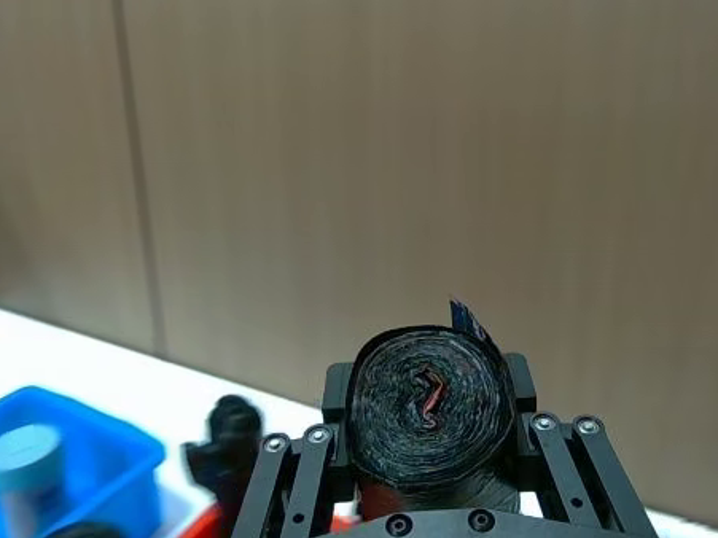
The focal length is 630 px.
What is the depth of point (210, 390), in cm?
67.5
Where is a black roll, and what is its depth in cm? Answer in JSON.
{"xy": [432, 392], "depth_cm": 14.0}
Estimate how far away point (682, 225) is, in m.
0.45
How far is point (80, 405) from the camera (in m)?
0.53
